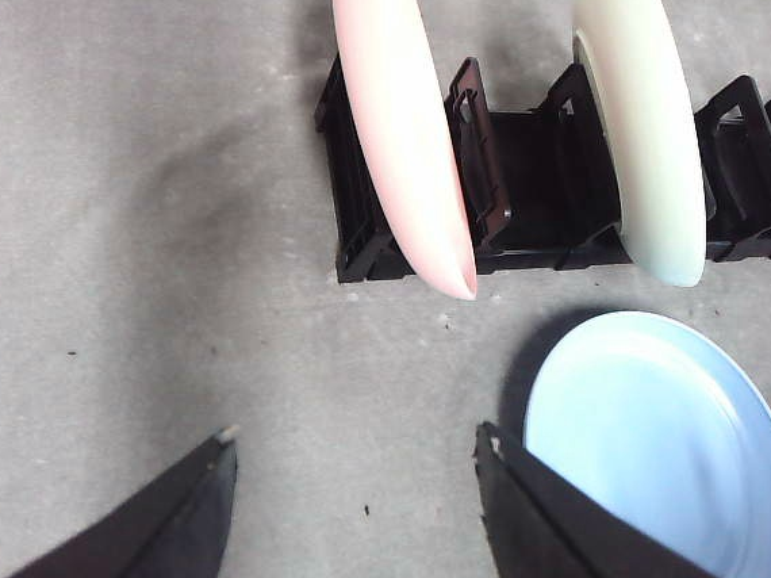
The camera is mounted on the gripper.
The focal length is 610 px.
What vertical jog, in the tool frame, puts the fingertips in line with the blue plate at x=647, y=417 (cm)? The TCP, moving up or down in the gripper frame to center on the blue plate at x=647, y=417, needs to go 14.5 cm down.
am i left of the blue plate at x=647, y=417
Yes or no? yes
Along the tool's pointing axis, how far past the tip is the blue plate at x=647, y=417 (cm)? Along the gripper's pointing direction, the blue plate at x=647, y=417 lies ahead of the fingertips by 24.6 cm.
